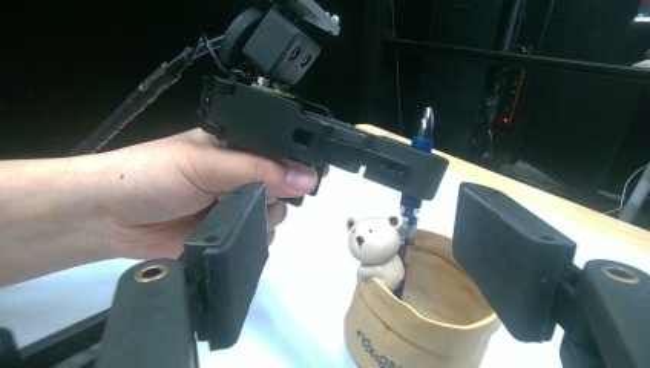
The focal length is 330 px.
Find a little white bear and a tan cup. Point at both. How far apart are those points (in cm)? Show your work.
Little white bear: at (373, 238), depth: about 16.7 cm
Tan cup: at (426, 330), depth: about 15.3 cm
Gap in the image plane: about 4.6 cm
Depth gap = 16.7 - 15.3 = 1.4 cm
Distance = sqrt(gap in the image plane^2 + depth gap^2) = sqrt(4.6^2 + 1.4^2) = 4.8 cm
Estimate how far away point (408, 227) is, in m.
0.187
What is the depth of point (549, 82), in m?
1.630
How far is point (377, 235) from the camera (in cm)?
16.7
